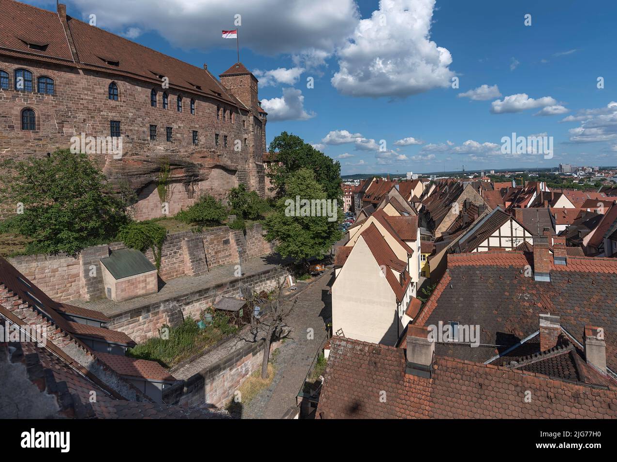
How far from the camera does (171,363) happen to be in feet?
48.4

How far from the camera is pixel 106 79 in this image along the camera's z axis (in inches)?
942

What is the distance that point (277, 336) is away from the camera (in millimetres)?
17700

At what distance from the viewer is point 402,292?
14838 millimetres

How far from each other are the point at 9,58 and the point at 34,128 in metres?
3.92

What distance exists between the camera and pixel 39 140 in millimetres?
21135

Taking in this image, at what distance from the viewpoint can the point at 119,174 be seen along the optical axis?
2428cm

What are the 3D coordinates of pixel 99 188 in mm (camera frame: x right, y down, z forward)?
(-12032, -2451, 19806)

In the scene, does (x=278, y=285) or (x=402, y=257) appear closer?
(x=402, y=257)

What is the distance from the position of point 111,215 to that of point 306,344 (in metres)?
14.4

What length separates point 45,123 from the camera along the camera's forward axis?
2134cm

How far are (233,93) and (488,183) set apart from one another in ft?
168

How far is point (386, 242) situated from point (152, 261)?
14320mm

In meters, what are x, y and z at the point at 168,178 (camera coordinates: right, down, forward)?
(-11.56, -4.37, 28.49)

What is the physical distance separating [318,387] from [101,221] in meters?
15.6

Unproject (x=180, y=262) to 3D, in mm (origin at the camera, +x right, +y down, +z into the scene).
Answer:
(-8678, 2156, 23235)

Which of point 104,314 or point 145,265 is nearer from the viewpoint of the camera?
point 104,314

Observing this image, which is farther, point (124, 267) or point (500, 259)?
point (124, 267)

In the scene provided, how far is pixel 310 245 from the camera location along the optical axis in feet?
82.5

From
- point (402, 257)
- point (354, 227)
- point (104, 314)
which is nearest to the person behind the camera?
point (104, 314)

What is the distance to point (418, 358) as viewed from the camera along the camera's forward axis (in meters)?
7.16

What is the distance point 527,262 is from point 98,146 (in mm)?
25925

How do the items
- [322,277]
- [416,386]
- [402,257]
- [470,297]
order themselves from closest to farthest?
[416,386] → [470,297] → [402,257] → [322,277]
